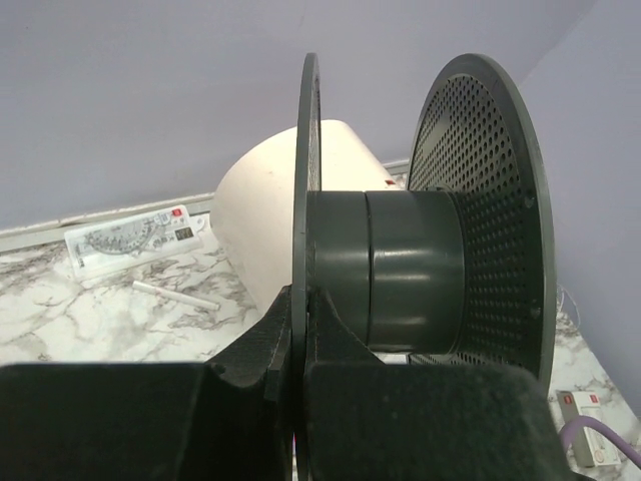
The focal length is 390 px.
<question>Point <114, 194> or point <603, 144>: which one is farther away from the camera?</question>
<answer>Point <603, 144></answer>
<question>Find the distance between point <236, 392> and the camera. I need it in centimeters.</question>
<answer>About 4.3 cm</answer>
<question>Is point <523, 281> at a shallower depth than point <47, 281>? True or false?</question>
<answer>True</answer>
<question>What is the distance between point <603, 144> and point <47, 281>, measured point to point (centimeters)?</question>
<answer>About 91.4 cm</answer>
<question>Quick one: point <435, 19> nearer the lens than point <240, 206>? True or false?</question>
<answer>False</answer>
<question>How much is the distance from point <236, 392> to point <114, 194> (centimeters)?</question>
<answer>About 61.7 cm</answer>
